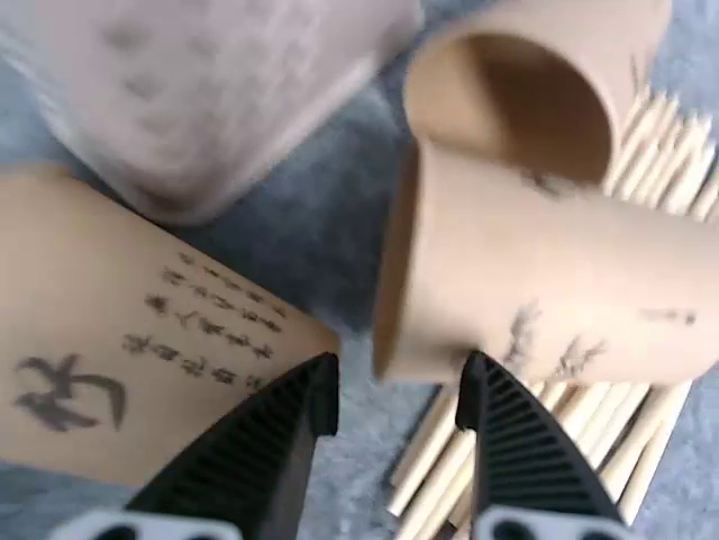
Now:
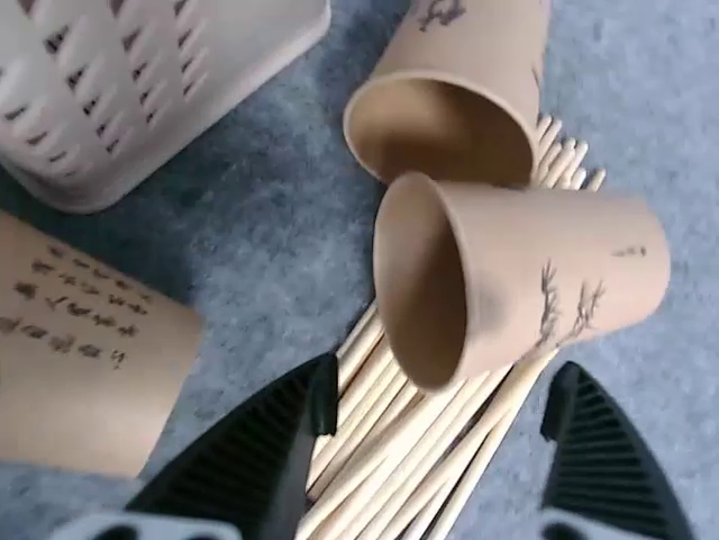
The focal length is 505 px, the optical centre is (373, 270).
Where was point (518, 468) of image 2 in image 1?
[684, 485]
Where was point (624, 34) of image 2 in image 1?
out of view
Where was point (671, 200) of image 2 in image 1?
out of view
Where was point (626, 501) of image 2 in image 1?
on the gripper
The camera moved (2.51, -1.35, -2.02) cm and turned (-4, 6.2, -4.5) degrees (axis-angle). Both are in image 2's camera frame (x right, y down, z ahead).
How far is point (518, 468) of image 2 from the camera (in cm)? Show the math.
Match in image 1: (684, 485)
Lens distortion: small
Without the rotation = (684, 485) rotated by (4, -6.2, 4.5) degrees = (591, 454)
Disparity in x = 591 − 518 = 73 px
Pixels from centre = 591 − 373 = 218 px
Depth = (focal length × move right − pixels from centre × move ahead) ÷ disparity = (505 × 2.51 − 218 × (-2.02)) ÷ 73 = (1267.55 − (-440.36)) ÷ 73 = 1707.91 ÷ 73 = 23.4 cm
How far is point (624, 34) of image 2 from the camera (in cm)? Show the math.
Match in image 1: out of view, so can't triangulate
Depth by eye ≈ 27.4 cm
